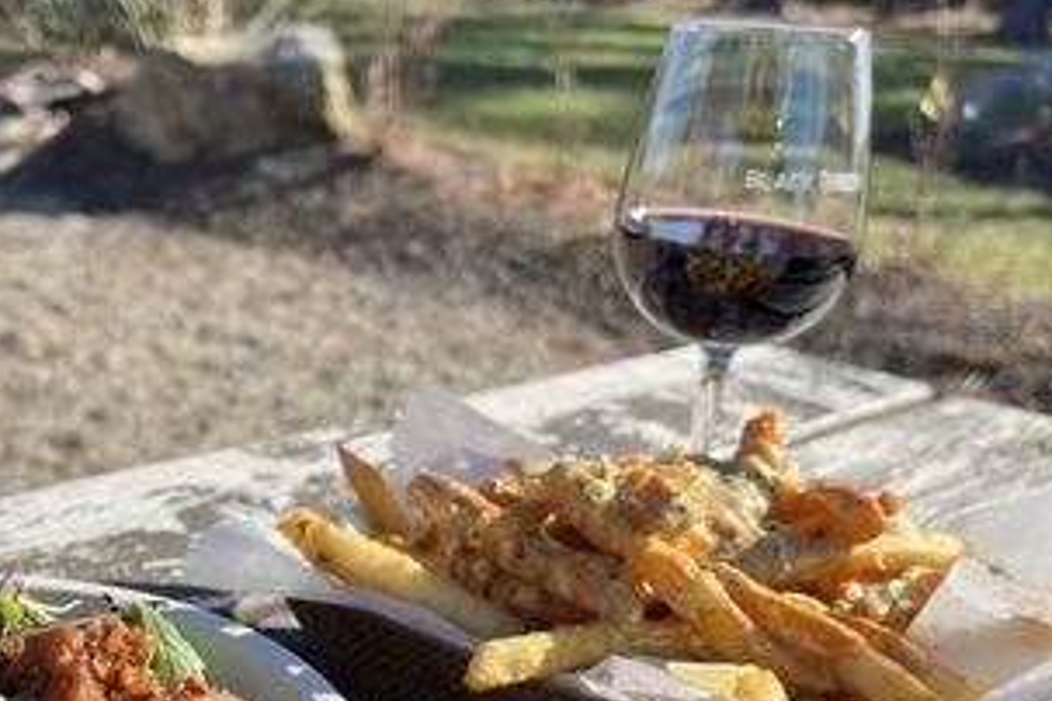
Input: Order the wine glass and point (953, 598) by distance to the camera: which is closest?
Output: Point (953, 598) is the nearer one.
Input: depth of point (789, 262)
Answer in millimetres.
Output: Point (789, 262) sits about 778 mm away.
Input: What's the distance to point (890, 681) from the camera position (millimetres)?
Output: Maybe 629 mm.
